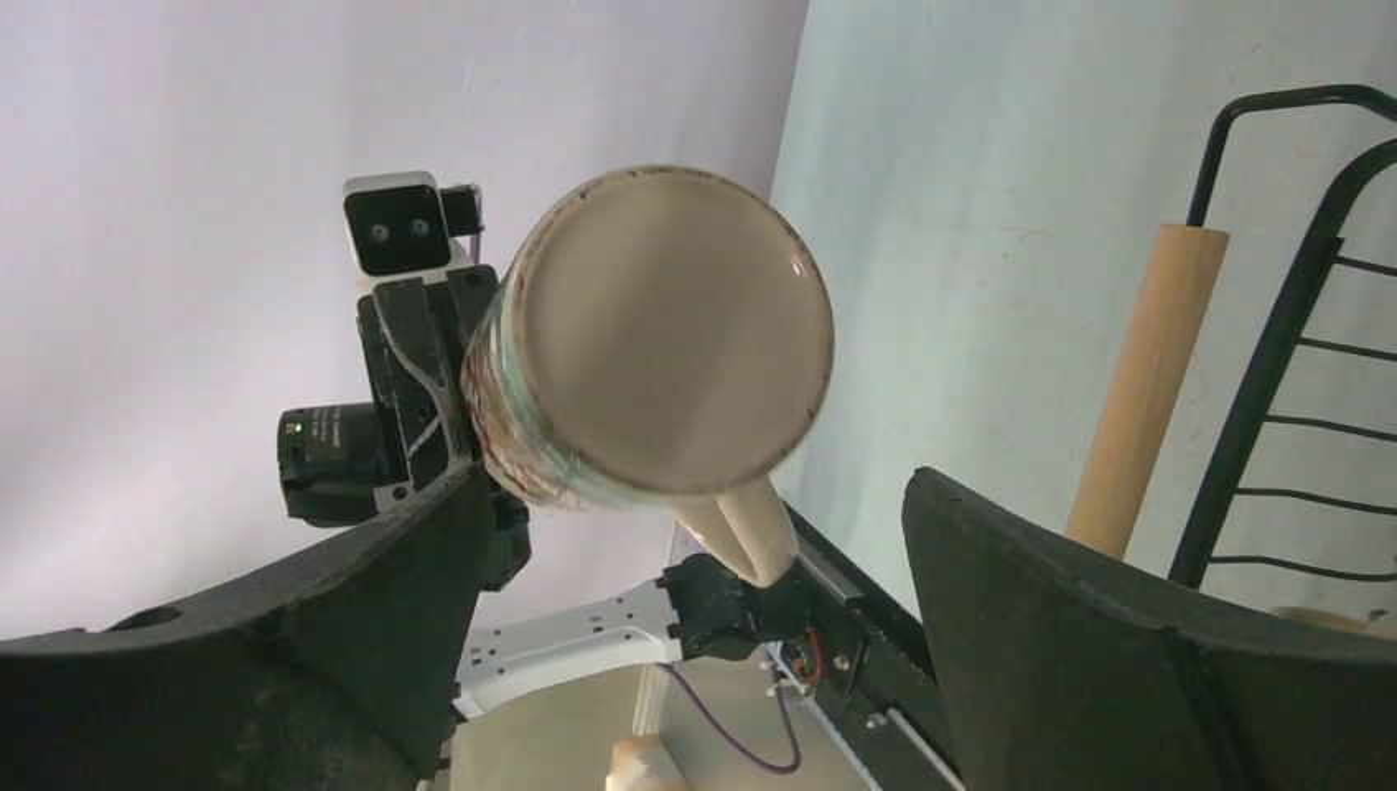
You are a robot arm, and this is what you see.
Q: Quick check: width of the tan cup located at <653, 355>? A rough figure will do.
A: Approx. 7 cm
